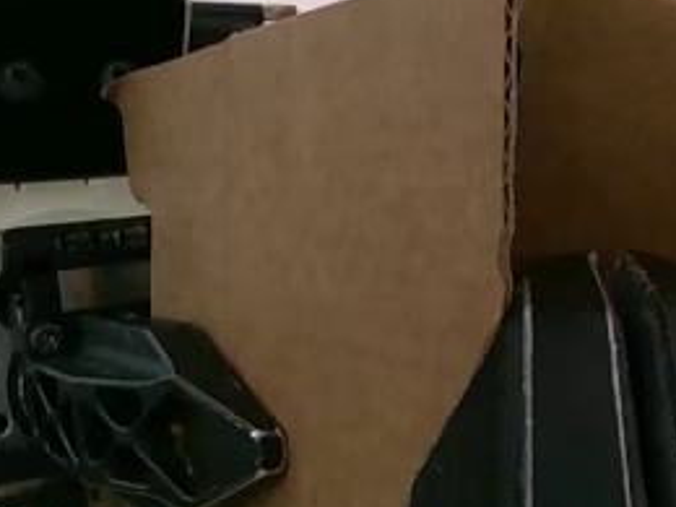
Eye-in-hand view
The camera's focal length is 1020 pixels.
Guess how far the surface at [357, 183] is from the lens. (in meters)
0.107 meters.
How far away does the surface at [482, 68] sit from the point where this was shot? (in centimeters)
8.5 centimeters.
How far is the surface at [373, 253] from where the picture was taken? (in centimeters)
10.5 centimeters.
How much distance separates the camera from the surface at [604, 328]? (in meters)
0.073 meters.
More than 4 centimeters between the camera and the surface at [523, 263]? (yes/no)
Yes.
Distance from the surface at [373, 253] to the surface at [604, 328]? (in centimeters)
3.6 centimeters.
